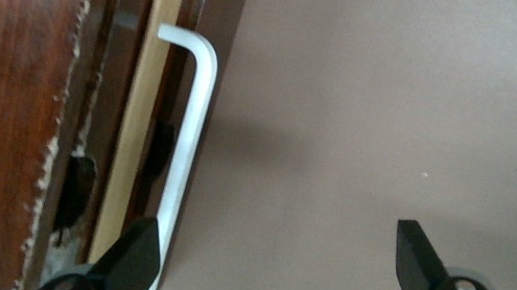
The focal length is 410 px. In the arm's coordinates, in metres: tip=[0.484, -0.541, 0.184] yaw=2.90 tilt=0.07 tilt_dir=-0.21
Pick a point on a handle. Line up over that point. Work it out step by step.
Handle: at (190, 115)
Going straight down, the gripper lands at: (307, 138)
Gap right in the image ≈ -0.047 m
Gap up in the image ≈ 0.046 m
Image right, in the arm's axes = (cos(yaw), sin(yaw)) = (cos(2.90), sin(2.90)) = (-0.971, 0.239)
Image up, in the arm's axes = (-sin(yaw), cos(yaw)) = (-0.239, -0.971)
Move = gap right × image right + gap up × image up = -0.047 × (-0.971, 0.239) + 0.046 × (-0.239, -0.971) = (0.035, -0.056) m
New position = tip + move = (0.484, -0.541) + (0.035, -0.056) = (0.519, -0.597) m
Length of the move = √(0.035² + (-0.056)²) = 0.066 m
Lined up before the move (within 0.02 m)? 0.066 ≥ 0.02, so no
